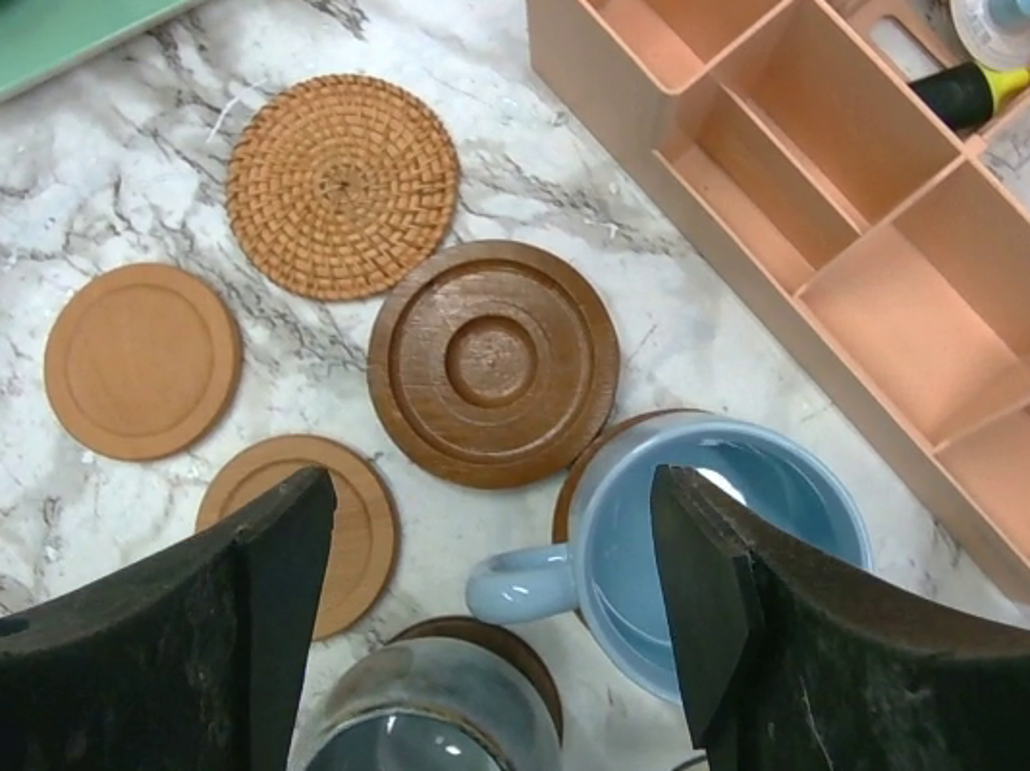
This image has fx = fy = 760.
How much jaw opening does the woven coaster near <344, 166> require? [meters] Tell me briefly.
The woven coaster near <344, 166> measures 0.105 metres across.
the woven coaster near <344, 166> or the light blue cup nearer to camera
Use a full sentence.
In the comparison between the woven coaster near <344, 166> and the light blue cup, the closer to the camera is the light blue cup.
